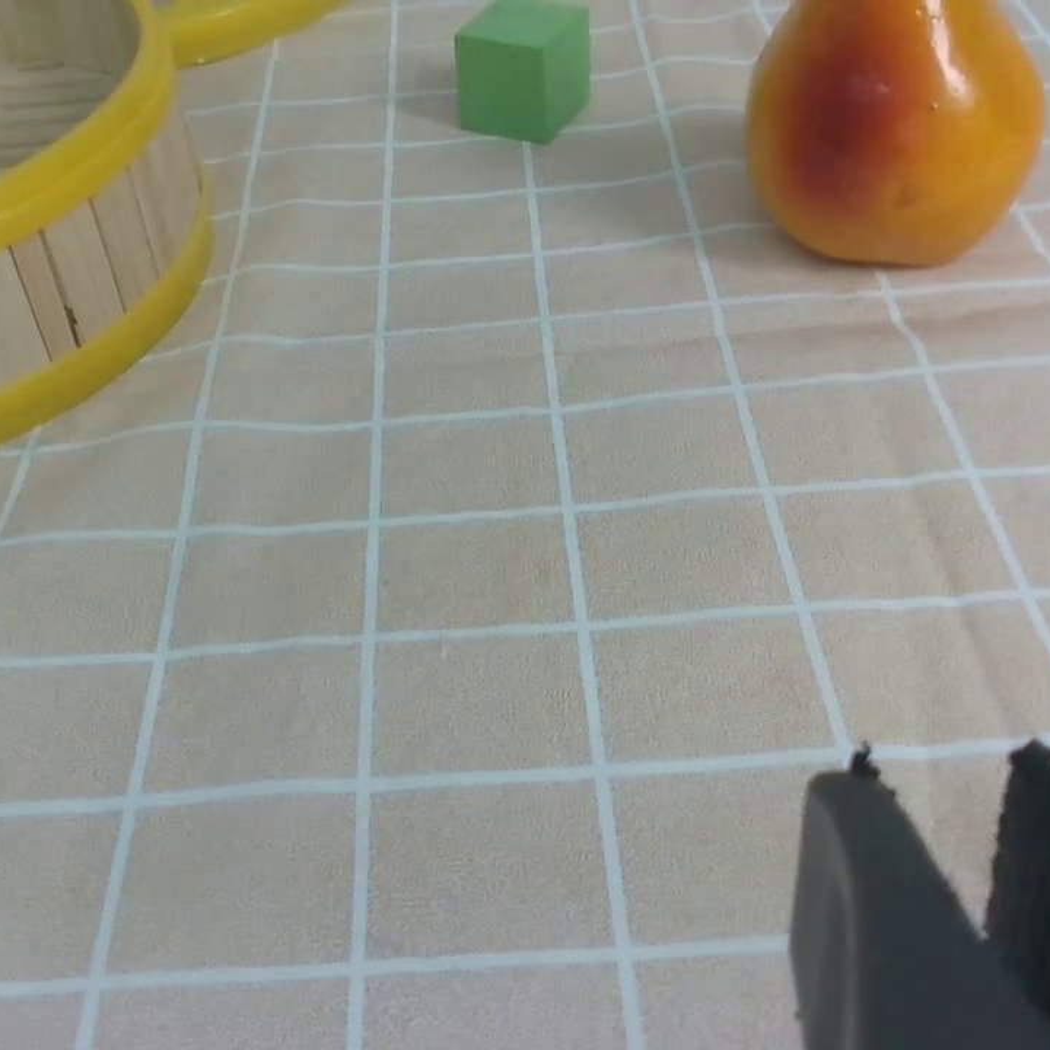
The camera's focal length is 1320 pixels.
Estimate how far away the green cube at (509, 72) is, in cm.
48.0
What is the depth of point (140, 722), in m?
0.294
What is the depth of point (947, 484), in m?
0.323
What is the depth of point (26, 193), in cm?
33.9
